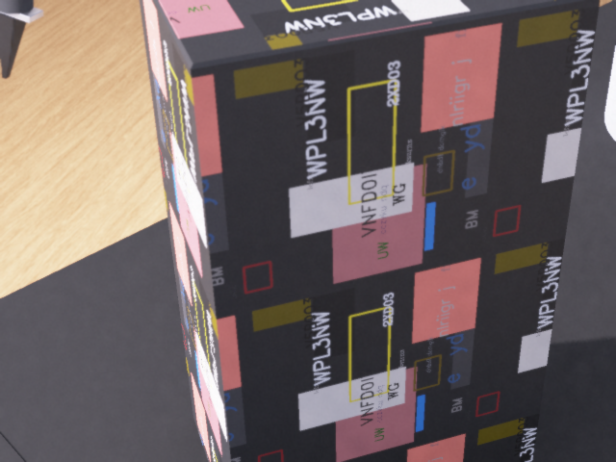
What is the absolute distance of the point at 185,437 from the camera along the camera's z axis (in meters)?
0.343

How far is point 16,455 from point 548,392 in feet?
0.573

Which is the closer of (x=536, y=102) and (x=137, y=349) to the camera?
(x=536, y=102)

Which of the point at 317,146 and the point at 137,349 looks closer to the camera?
the point at 317,146

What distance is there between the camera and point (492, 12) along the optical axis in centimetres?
22.6

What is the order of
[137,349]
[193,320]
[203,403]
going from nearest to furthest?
[193,320] → [203,403] → [137,349]

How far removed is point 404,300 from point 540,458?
0.099m

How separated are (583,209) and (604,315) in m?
0.066

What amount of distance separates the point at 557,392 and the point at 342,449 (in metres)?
0.099

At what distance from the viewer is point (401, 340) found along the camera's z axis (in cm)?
27.3

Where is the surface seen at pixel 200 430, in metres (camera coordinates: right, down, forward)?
(-0.034, 0.063, 0.336)

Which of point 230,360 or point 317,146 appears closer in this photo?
point 317,146

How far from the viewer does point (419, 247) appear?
0.257 meters

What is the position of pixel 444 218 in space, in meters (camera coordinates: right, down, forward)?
(0.033, -0.003, 0.254)

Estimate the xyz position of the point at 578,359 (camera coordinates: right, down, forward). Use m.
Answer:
(0.094, 0.044, 0.367)

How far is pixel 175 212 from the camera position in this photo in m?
0.280

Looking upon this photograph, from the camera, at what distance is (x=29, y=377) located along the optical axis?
1.205 feet

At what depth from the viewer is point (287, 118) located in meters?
0.224

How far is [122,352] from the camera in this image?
0.376 metres

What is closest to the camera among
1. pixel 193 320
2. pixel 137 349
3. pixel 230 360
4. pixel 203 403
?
pixel 230 360

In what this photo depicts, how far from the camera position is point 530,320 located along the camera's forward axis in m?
0.285

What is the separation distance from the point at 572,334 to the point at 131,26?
334.9 centimetres

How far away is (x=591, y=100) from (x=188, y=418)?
0.880 ft
